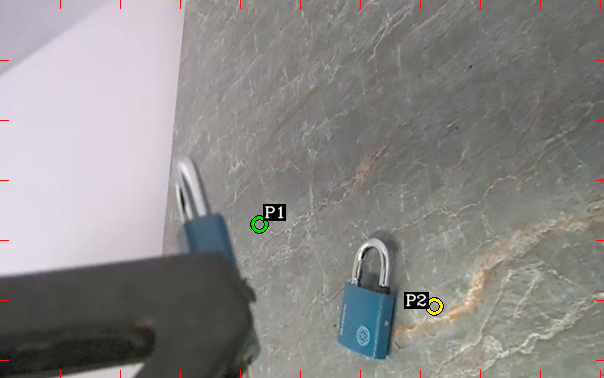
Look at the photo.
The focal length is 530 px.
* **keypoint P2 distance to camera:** 27.9 cm
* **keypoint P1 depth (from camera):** 46.2 cm
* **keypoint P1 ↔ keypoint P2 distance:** 21.4 cm
